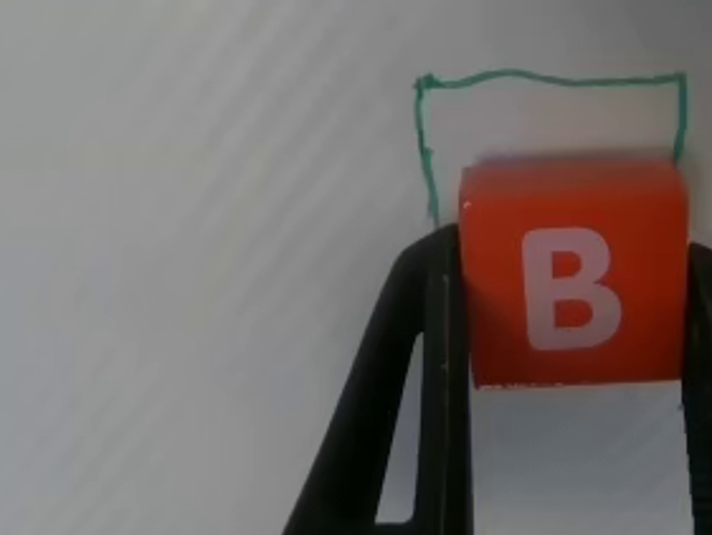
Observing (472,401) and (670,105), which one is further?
(472,401)

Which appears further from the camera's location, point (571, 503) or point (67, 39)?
point (571, 503)

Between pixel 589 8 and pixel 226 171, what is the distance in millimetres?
59

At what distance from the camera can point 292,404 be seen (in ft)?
0.488

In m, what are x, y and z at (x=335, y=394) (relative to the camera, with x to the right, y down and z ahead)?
(-0.003, 0.022, 0.147)

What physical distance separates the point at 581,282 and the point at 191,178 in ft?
0.205

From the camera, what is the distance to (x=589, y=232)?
10.4cm

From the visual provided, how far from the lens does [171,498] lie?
0.161m

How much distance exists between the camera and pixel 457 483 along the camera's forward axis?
0.085m

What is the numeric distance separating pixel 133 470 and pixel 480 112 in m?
0.093

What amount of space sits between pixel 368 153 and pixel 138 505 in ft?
0.276

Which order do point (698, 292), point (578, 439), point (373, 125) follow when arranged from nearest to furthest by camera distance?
point (698, 292), point (373, 125), point (578, 439)

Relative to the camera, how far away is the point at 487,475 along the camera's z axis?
0.151m

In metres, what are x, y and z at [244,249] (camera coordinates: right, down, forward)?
(-0.017, -0.003, 0.137)

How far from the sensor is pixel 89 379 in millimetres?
151

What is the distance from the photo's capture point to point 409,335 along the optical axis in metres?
0.107

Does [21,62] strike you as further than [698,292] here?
Yes

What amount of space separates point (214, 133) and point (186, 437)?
58 millimetres

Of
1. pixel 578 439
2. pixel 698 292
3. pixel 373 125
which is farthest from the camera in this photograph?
pixel 578 439

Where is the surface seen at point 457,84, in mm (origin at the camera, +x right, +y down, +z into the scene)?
(15, -27, 120)

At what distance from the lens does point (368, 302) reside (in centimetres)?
13.8

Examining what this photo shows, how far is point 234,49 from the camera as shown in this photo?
12.3 cm
